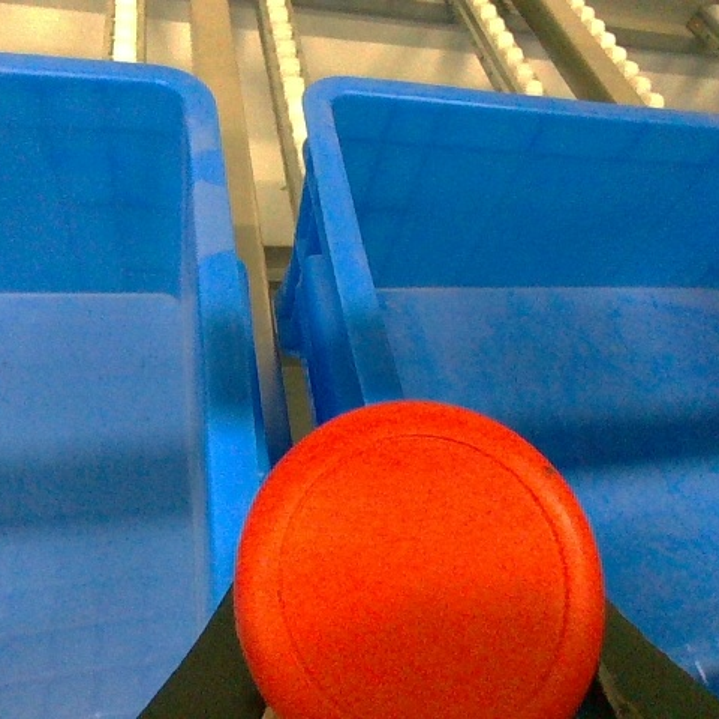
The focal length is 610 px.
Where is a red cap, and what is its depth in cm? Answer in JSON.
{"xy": [418, 562], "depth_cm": 6.5}
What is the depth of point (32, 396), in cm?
35.5
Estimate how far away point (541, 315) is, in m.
0.475
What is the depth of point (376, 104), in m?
0.315
